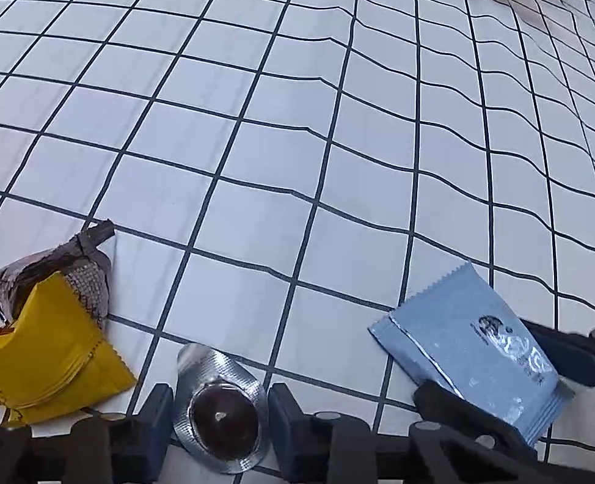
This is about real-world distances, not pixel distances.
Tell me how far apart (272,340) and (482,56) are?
0.847ft

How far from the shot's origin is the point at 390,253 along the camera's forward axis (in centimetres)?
20.5

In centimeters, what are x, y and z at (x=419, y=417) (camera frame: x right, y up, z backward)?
(5.2, -7.0, -17.4)

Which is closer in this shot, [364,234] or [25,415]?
[25,415]

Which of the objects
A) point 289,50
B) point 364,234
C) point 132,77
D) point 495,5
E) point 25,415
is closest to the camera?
point 25,415

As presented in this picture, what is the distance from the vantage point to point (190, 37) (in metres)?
0.25

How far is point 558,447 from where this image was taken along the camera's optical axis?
179 mm

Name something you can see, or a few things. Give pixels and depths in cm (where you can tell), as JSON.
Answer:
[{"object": "dark brown wrapper", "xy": [51, 266]}, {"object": "black grid", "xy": [256, 124], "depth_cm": 22.4}, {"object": "yellow packet", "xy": [36, 356], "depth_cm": 11.9}]

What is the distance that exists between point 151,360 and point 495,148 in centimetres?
22.0

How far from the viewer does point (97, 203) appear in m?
0.19

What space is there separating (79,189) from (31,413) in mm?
104

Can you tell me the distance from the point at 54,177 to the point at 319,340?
141mm

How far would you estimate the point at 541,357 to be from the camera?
17.0cm

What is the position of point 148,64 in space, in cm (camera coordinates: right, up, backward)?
(-8.0, 10.1, -23.3)

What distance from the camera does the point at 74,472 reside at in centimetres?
6.7

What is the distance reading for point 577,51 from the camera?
1.144 ft

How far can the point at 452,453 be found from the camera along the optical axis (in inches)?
3.44

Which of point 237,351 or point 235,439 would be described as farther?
point 237,351
